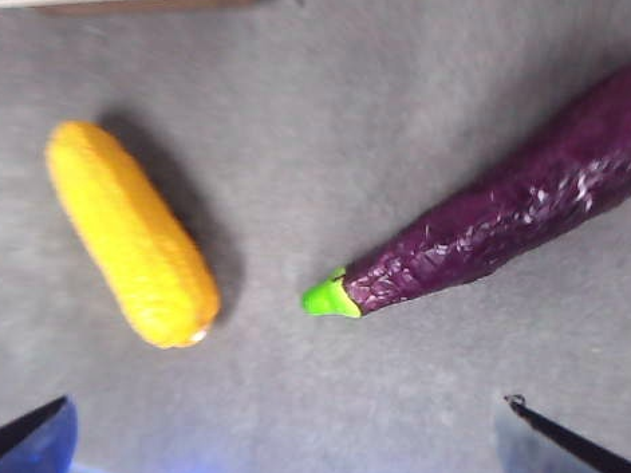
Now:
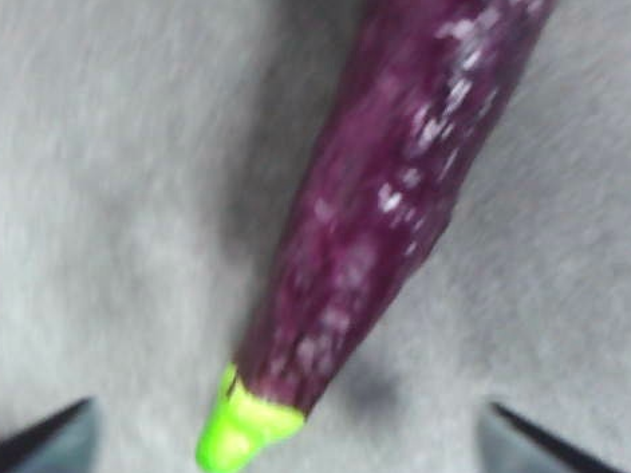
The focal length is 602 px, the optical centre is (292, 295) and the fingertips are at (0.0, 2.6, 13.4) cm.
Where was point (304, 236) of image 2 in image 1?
[412, 236]
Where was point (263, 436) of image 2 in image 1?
[337, 309]
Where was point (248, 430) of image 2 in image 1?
[331, 301]
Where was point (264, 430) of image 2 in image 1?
[339, 307]
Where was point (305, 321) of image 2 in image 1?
[391, 270]
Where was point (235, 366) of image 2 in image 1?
[345, 270]
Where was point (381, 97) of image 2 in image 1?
[489, 197]
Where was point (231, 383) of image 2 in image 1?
[338, 276]
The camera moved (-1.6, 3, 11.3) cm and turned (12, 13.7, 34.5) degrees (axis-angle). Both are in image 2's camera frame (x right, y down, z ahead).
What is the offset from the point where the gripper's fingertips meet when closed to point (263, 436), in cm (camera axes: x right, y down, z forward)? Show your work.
Same point in image 1: (337, 309)
Lens distortion: small, but there's too little parallax to triangulate reliably
Depth ≈ 14.6 cm
Right of the camera = (x - centre x) × depth / focal length = (263 - 292) × 14.6 / 602 = -0.7 cm
Down from the camera = (y - centre y) × depth / focal length = (436 - 295) × 14.6 / 602 = 3.4 cm
Offset = (right, down, depth) - fingertips = (-0.7, 3.4, 14.6) - (0.0, 2.6, 13.4) = (-0.7, 0.8, 1.2) cm
Would the fingertips close on that exact spot? maybe
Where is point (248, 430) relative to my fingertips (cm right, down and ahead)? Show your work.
Same point in image 1: (331, 301)
Lens distortion: small, but there's too little parallax to triangulate reliably
Depth ≈ 14.4 cm
Right of the camera = (x - centre x) × depth / focal length = (248 - 292) × 14.4 / 602 = -1.1 cm
Down from the camera = (y - centre y) × depth / focal length = (430 - 295) × 14.4 / 602 = 3.2 cm
Offset = (right, down, depth) - fingertips = (-1.1, 3.2, 14.4) - (0.0, 2.6, 13.4) = (-1.1, 0.6, 1.0) cm
Would the fingertips close on that exact spot? maybe
